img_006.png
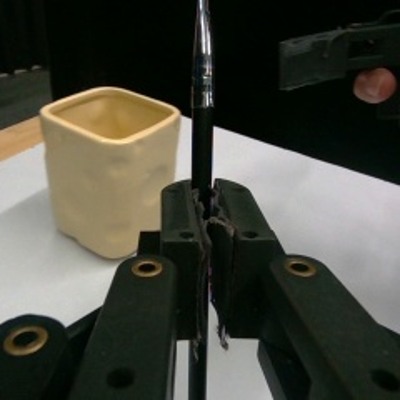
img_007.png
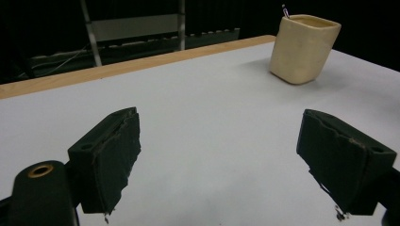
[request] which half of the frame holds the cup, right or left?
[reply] Right.
